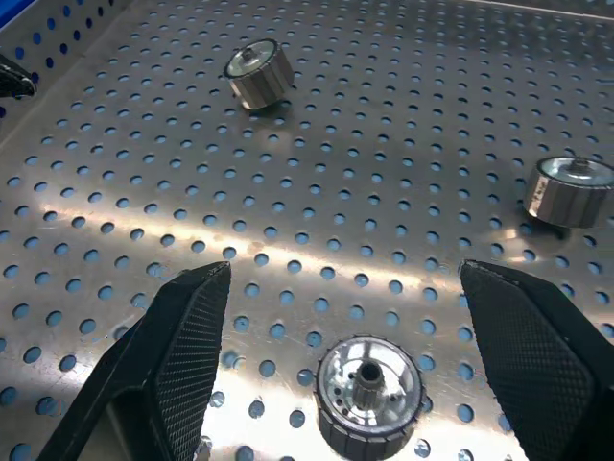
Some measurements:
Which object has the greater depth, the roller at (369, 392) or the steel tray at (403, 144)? The steel tray
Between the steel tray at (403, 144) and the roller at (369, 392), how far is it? ~0.152m
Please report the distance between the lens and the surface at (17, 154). ~0.216m
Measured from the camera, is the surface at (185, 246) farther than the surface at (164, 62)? No
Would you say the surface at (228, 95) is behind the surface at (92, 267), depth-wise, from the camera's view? Yes
